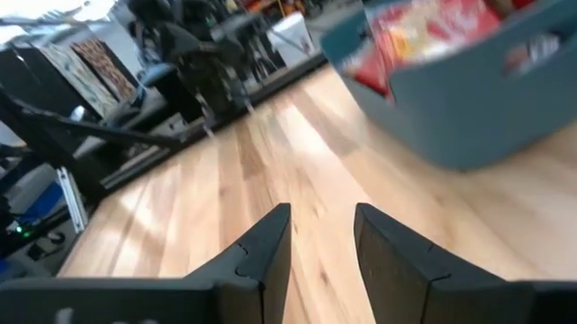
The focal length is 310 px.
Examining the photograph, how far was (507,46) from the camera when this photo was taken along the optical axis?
194mm

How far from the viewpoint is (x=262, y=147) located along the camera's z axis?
1.786ft

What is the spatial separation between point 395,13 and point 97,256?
1.802 ft

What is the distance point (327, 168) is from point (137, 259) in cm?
28.7

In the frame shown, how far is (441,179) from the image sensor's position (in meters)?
0.287

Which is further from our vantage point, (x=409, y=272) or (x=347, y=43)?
(x=347, y=43)

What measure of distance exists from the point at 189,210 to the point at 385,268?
0.436m

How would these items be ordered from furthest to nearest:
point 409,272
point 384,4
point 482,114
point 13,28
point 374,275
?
point 13,28
point 384,4
point 482,114
point 374,275
point 409,272

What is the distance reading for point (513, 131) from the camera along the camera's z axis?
23.0 centimetres

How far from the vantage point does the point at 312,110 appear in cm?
57.1

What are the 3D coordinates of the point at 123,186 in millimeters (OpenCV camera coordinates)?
(-390, 58, 740)

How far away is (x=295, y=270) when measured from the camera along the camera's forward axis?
10.95 inches

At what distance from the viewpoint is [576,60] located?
206 mm

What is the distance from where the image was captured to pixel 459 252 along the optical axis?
22.1 cm

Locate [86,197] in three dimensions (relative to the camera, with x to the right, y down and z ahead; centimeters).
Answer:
(-45.5, 7.9, 70.6)

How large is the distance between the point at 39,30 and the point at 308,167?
495.6 centimetres

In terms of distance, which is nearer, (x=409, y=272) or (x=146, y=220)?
(x=409, y=272)

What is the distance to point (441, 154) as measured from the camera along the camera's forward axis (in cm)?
25.8

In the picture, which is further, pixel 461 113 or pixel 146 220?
pixel 146 220

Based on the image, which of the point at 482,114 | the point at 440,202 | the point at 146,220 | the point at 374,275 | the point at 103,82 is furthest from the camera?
the point at 103,82

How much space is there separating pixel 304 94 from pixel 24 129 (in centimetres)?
55.5

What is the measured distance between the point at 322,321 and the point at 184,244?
0.769ft

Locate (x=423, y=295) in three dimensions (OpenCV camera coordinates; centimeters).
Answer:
(2.7, 2.7, 6.2)
